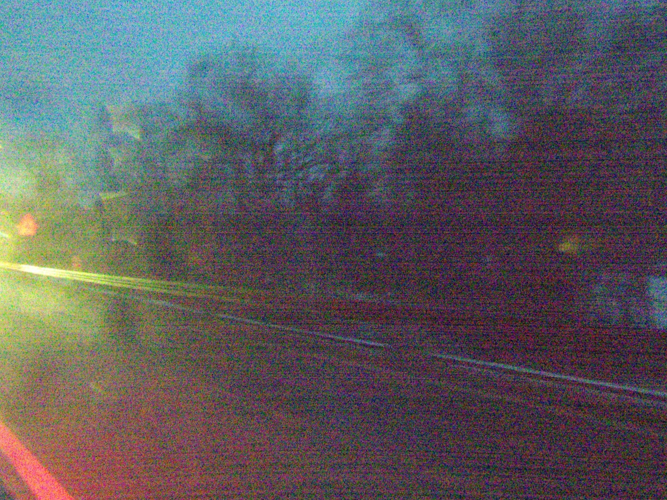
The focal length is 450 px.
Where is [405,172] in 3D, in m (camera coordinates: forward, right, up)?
(29.99, 4.77, 4.99)

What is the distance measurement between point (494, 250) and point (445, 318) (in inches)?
284

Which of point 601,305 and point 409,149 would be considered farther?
point 409,149

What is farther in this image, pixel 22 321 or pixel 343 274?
pixel 343 274

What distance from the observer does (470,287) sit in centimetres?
3573

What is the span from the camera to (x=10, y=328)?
9034 mm

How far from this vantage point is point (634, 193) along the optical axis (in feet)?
102

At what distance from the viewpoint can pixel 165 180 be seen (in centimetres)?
4379

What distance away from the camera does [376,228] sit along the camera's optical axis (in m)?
34.8

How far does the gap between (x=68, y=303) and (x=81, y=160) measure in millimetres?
76492

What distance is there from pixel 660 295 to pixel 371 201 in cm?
2290

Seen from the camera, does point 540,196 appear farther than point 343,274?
No

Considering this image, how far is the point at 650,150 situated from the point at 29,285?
3665 centimetres

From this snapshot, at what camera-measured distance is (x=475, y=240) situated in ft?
89.0

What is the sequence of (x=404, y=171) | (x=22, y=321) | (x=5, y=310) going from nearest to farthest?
(x=22, y=321)
(x=5, y=310)
(x=404, y=171)

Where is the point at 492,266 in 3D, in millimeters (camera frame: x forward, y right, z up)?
(28654, 10074, -1035)

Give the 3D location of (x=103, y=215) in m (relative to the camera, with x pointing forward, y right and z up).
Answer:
(62.71, -31.82, 4.59)

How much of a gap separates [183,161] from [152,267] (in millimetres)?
16054

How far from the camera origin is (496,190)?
25369 mm

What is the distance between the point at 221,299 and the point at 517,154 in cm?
2195

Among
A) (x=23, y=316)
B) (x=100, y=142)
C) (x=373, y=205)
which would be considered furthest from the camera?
(x=100, y=142)

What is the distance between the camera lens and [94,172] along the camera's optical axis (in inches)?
3036

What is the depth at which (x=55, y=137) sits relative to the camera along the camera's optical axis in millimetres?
76021
